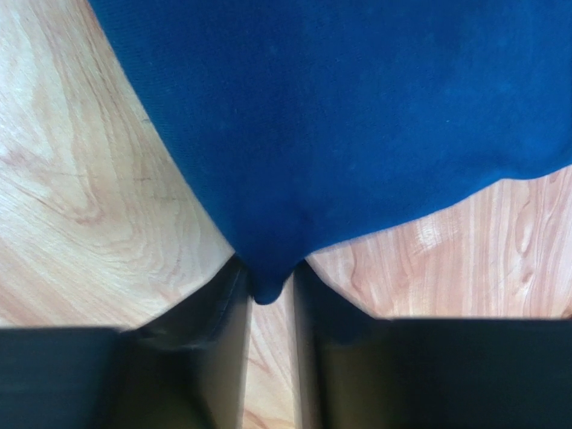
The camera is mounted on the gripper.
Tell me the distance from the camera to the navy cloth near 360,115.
Approximately 13.9 cm.
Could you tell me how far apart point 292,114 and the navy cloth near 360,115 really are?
Roughly 2.5 cm.
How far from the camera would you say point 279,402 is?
Looks like 23.5 cm.
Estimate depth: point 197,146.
Roughly 12.6 cm.
